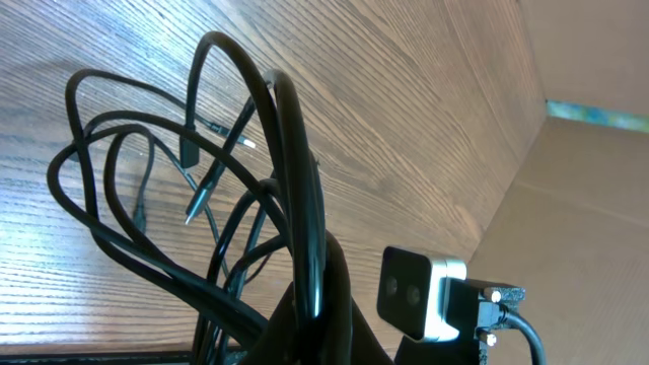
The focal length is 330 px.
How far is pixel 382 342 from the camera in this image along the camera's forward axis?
0.737m

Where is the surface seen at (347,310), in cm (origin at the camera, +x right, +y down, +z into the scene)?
(0.5, 2.8, 7.1)

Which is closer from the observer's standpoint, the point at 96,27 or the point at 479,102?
the point at 96,27

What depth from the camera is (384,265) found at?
0.616ft

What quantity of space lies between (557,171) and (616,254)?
0.234m

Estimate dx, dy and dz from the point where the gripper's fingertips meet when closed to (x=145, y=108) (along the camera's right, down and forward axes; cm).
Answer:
(-15.7, -9.8, 19.1)

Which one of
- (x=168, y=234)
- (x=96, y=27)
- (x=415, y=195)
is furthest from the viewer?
(x=415, y=195)

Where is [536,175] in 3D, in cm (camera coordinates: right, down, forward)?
(57.4, -1.9, 88.9)

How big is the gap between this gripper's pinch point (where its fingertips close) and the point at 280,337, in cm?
3.4

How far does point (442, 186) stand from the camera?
26.50 inches

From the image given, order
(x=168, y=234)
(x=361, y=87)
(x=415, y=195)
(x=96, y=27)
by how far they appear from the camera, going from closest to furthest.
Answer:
(x=96, y=27), (x=168, y=234), (x=361, y=87), (x=415, y=195)

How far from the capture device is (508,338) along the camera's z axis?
78.6 centimetres

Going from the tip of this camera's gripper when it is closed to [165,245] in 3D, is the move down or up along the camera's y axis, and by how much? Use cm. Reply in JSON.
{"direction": "down", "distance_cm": 3.2}

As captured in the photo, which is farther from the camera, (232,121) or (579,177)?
(579,177)

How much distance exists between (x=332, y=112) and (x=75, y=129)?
268mm

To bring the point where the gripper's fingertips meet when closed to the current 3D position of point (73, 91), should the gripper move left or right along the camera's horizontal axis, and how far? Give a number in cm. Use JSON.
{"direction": "left", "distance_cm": 19.3}

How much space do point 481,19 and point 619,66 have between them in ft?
1.079

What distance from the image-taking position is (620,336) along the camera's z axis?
68.6cm

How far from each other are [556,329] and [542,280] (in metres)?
0.109

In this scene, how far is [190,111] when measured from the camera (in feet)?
0.982

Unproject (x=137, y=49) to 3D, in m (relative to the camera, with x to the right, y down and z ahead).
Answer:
(-0.155, -0.110, 0.268)

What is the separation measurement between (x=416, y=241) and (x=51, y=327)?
581 mm

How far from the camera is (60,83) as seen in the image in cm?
24.5

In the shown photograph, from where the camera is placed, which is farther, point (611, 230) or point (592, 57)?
point (611, 230)

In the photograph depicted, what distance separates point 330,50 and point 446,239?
56.0 cm

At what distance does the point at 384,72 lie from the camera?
45.8 centimetres

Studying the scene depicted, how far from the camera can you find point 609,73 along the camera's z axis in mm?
673
